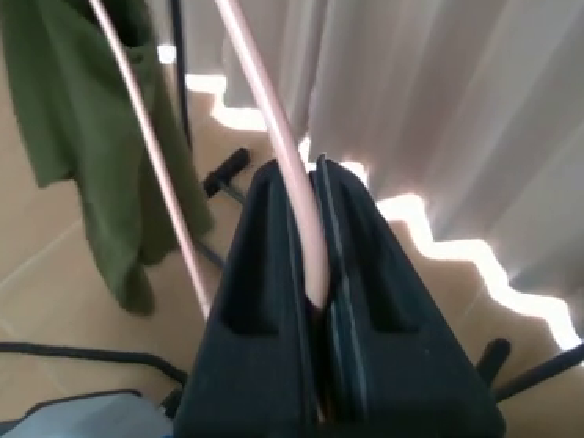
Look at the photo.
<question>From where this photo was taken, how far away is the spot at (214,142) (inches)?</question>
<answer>51.5 in</answer>
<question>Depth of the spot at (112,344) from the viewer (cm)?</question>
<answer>110.1 cm</answer>
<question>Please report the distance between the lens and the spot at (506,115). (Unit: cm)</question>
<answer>89.7 cm</answer>
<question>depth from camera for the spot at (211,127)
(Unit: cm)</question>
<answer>132.7 cm</answer>
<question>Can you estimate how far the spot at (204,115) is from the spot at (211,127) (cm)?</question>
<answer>4.5 cm</answer>
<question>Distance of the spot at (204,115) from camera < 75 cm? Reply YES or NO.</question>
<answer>NO</answer>
